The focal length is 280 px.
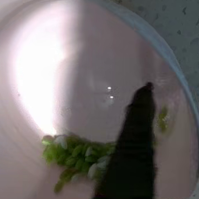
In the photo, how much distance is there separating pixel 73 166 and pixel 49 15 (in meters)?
0.088

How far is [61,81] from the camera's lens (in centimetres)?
17.0

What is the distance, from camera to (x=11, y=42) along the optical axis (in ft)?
0.523

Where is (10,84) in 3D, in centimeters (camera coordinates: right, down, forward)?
(-4.8, -0.8, 17.1)

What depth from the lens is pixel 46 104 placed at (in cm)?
17.9

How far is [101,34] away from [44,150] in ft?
0.271

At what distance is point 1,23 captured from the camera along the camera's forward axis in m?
0.148

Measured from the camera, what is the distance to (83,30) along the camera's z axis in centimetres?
14.9

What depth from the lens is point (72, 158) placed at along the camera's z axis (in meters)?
0.180

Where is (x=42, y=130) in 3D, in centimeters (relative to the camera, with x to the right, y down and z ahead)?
(-3.4, 1.9, 18.6)

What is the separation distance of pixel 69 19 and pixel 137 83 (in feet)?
0.155

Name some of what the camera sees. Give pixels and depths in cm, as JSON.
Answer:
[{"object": "pink bowl", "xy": [13, 77], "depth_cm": 17.0}]

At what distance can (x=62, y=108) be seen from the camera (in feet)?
0.584

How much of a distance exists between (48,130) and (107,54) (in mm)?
65

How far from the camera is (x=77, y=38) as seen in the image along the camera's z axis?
15.2 cm
